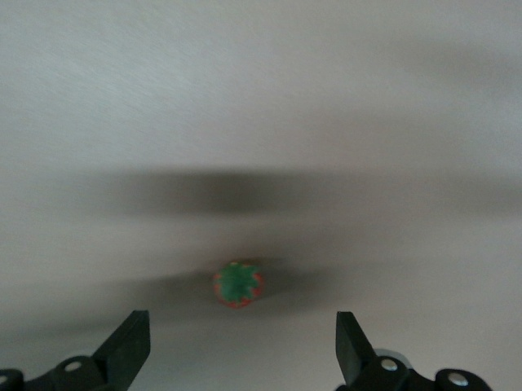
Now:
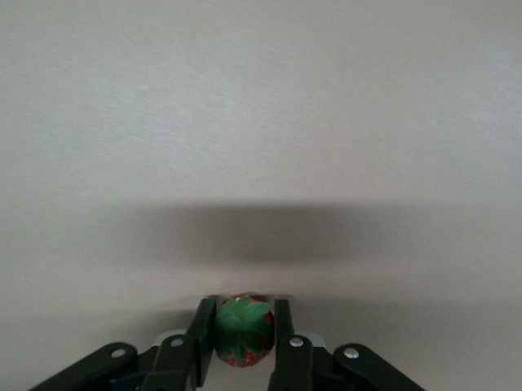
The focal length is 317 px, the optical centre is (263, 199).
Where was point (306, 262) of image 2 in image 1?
[268, 227]
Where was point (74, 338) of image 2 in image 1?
[92, 286]
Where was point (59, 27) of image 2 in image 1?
[75, 39]
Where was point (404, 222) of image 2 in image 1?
[338, 198]
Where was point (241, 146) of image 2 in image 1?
[223, 141]
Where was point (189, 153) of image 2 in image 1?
[183, 146]
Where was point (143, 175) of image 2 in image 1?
[146, 162]
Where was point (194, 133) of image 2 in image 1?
[187, 131]
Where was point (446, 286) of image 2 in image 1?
[364, 242]
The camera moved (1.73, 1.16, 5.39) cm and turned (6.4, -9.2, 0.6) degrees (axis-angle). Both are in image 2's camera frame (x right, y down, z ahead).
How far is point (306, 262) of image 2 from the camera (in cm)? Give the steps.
Same point in image 1: (268, 227)
Lens distortion: small
Without the rotation = (268, 227) rotated by (-6.4, 9.2, -0.6) degrees = (321, 264)
Shift in x = 321 - 306 = 15 px
Pixels from centre = 321 - 263 = 58 px
Depth = (focal length * move right - pixels from centre * move ahead) / shift = (317 * 1.73 - 58 * 5.39) / 15 = (548.41 - 312.62) / 15 = 235.79 / 15 = 15.7 cm
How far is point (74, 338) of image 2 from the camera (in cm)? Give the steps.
Same point in image 1: (92, 286)
Lens distortion: small
Without the rotation = (92, 286) rotated by (-6.4, 9.2, -0.6) degrees = (149, 319)
Shift in x = 149 - 74 = 75 px
Pixels from centre = 149 - 263 = -114 px
Depth = (focal length * move right - pixels from centre * move ahead) / shift = (317 * 1.73 - (-114) * 5.39) / 75 = (548.41 - (-614.46)) / 75 = 1162.87 / 75 = 15.5 cm
